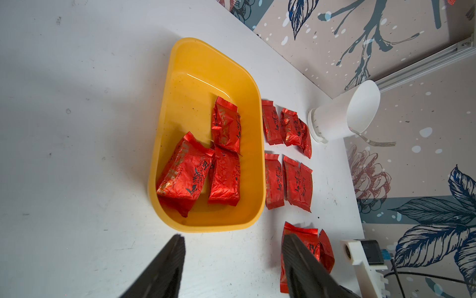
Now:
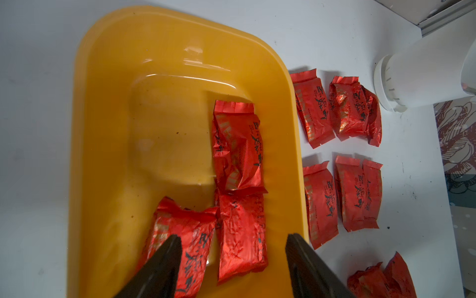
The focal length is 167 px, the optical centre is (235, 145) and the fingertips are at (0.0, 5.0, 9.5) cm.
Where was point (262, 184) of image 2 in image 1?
[239, 151]
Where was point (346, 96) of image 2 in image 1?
[290, 120]
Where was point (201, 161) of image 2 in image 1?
[204, 129]
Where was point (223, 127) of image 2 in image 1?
[220, 111]
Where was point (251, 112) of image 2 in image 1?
[235, 111]
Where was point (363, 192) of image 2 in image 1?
[300, 182]
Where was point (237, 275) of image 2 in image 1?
[220, 201]
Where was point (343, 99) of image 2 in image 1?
[288, 121]
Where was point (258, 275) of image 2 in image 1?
[233, 208]
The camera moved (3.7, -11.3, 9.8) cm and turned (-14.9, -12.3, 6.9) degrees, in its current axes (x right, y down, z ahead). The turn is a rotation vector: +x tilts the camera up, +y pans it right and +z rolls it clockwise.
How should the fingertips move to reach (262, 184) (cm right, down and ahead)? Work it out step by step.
Same point in image 1: (239, 151)
Lens distortion: small
Corrected for the turn = (239, 151) rotated by (14.9, 12.3, -6.9) degrees = (274, 104)
Disparity in y = 104 − 184 = -80 px
Pixels from centre = 104 − 145 = -41 px
Depth = (focal length × move down − pixels from centre × move ahead) / disparity = (167 × (-11.3) − (-41) × 9.8) / (-80) = (-1887.1 − (-401.8)) / (-80) = -1485.3 / (-80) = 18.6 cm
Right of the camera ≈ 3.0 cm
Down from the camera ≈ 4.1 cm
From the fingertips = (right, down, depth) − fingertips = (3.0, 4.1, 18.6) − (0.0, 5.0, 9.5) = (3.0, -0.9, 9.1) cm
Would the fingertips close on that exact spot? no
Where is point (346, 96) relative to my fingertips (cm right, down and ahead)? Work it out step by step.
Same point in image 1: (290, 120)
Lens distortion: small
Corrected for the turn = (290, 120) rotated by (14.9, 12.3, -6.9) degrees = (334, 57)
Disparity in y = 57 − 96 = -39 px
Pixels from centre = 57 − 145 = -88 px
Depth = (focal length × move down − pixels from centre × move ahead) / disparity = (167 × (-11.3) − (-88) × 9.8) / (-39) = (-1887.1 − (-862.4)) / (-39) = -1024.7 / (-39) = 26.3 cm
Right of the camera ≈ 17.6 cm
Down from the camera ≈ -7.2 cm
From the fingertips = (right, down, depth) − fingertips = (17.6, -7.2, 26.3) − (0.0, 5.0, 9.5) = (17.6, -12.2, 16.8) cm
Would the fingertips close on that exact spot? no
